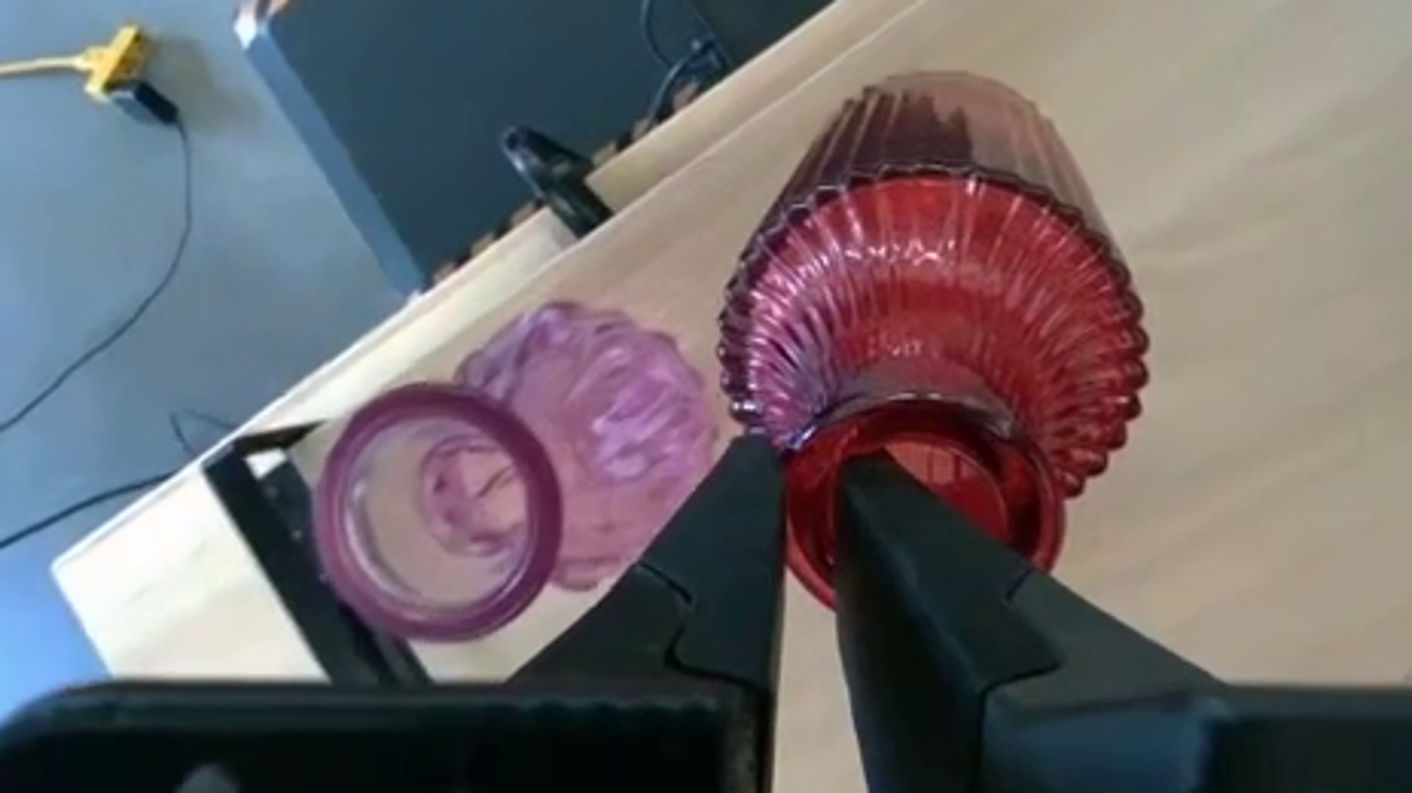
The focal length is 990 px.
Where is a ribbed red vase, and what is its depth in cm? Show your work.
Location: (934, 340)
Edge pixels: (736, 411), (1121, 265)
Apparent span = √((1121 - 736)² + (411 - 265)²) = 412 px
True span ≈ 4.8 cm
Distance = focal length × true span / apparent span = 990 × 4.8 / 412 = 11.5 cm
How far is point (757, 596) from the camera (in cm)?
7.0
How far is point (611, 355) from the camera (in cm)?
19.6
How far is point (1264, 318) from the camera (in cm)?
23.0
